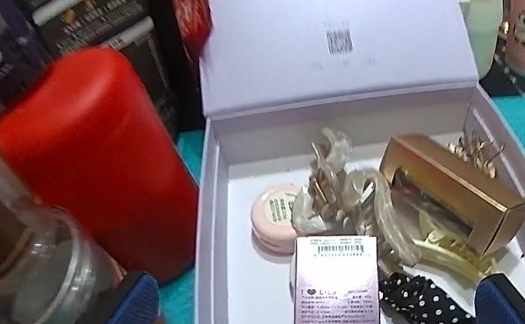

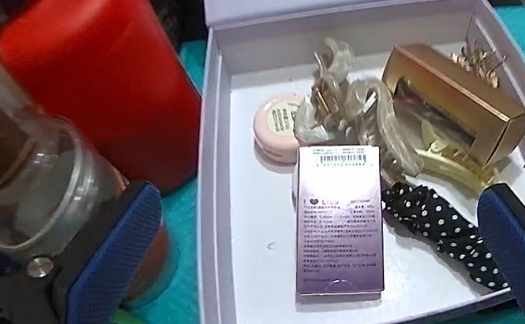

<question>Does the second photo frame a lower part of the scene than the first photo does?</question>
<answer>yes</answer>
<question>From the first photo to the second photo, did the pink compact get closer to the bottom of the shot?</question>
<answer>no</answer>
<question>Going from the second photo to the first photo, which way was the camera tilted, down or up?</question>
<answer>up</answer>
